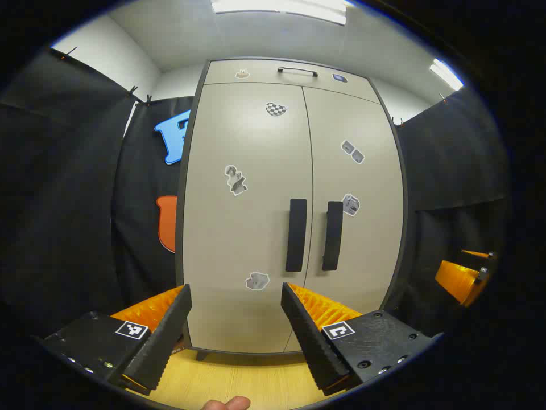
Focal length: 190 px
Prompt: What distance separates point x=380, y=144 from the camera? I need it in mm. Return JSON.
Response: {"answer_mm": 363}

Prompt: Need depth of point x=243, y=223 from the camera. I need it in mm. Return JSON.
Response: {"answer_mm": 317}

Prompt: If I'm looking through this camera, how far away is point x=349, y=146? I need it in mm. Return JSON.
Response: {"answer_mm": 352}

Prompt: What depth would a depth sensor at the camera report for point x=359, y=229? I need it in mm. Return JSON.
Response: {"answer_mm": 340}

